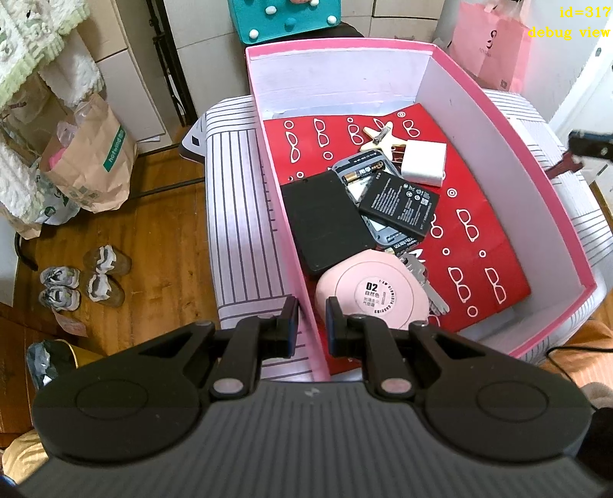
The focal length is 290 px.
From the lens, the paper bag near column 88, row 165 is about 66cm away.
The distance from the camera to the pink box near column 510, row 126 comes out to 19cm.
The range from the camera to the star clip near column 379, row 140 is 28cm.
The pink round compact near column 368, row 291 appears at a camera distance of 20cm.
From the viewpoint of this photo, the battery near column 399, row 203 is 24cm away.
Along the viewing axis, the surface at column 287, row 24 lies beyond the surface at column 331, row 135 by 33cm.
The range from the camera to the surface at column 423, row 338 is 8cm.
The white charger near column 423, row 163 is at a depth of 25cm.
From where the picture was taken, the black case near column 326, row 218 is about 24cm away.
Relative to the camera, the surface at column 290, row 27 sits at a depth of 64cm.
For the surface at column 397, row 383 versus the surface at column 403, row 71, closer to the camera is the surface at column 397, row 383.
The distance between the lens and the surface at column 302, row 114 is 30cm.
